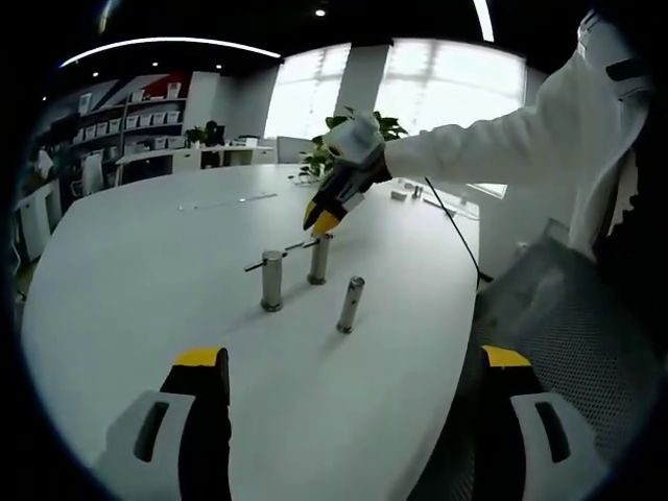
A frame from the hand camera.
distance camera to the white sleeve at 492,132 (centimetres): 23
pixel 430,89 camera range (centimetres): 195
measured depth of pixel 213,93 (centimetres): 349
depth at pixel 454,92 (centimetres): 181
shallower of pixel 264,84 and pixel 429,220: pixel 429,220
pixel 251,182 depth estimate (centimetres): 73
